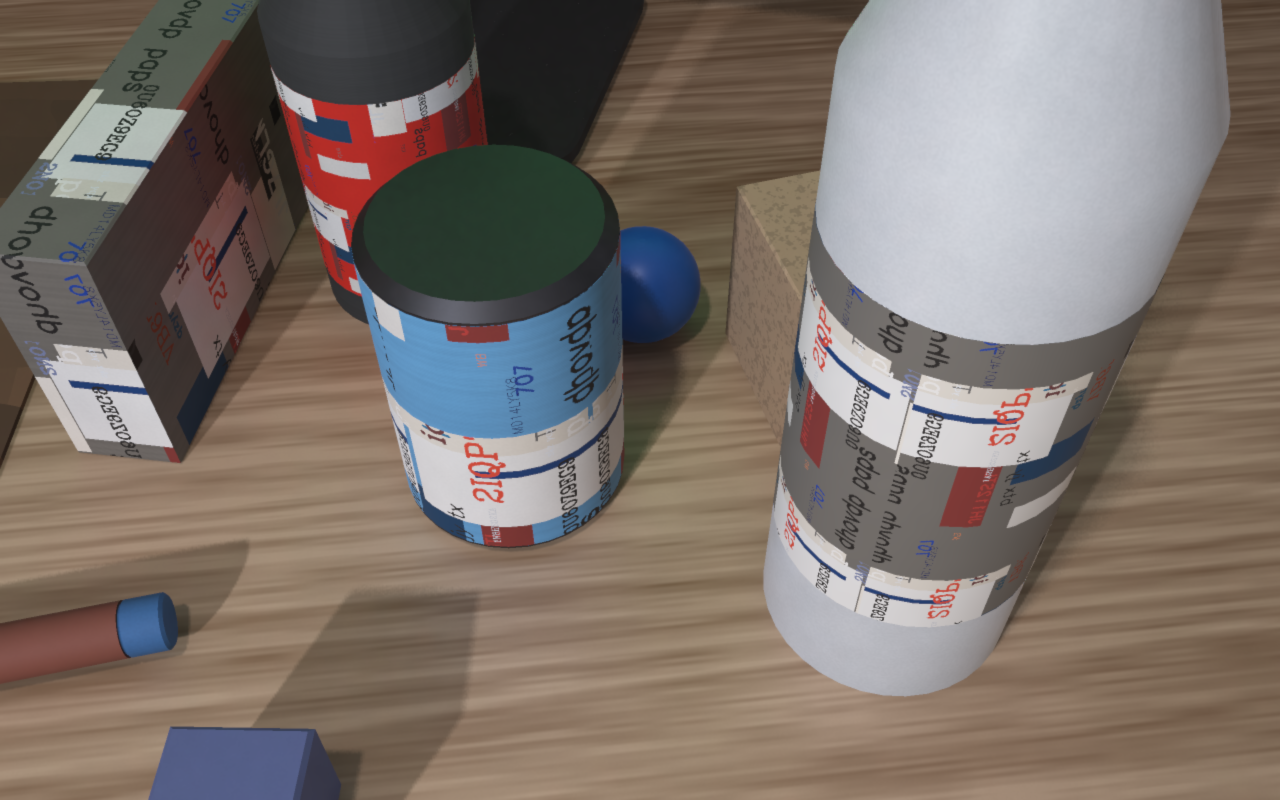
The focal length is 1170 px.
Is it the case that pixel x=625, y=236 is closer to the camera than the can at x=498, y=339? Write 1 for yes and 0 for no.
0
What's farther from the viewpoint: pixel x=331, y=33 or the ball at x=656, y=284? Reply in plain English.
The ball at x=656, y=284 is deeper.
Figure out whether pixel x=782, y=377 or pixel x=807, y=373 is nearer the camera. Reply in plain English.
Pixel x=807, y=373 sits closer.
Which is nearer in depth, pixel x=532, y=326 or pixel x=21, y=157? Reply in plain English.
It's pixel x=532, y=326.
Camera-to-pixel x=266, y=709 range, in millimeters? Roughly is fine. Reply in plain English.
It's about 345 mm away.
